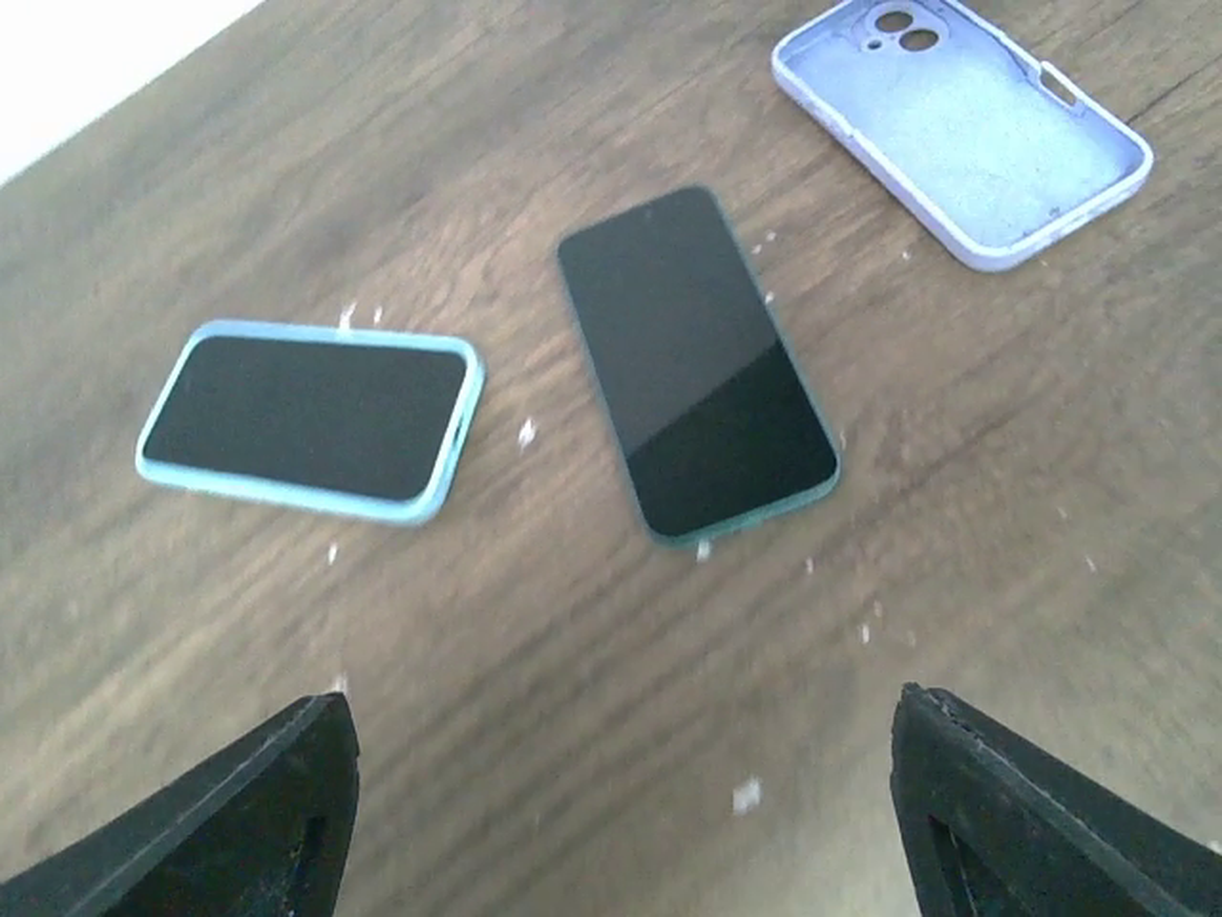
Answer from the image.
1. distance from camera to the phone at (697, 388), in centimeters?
27.5 cm.
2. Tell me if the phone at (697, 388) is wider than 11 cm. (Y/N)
N.
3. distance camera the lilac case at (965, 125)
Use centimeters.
29.7 cm.
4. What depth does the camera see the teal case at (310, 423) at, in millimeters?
305 mm.
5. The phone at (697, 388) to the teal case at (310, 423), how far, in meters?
0.159 m.
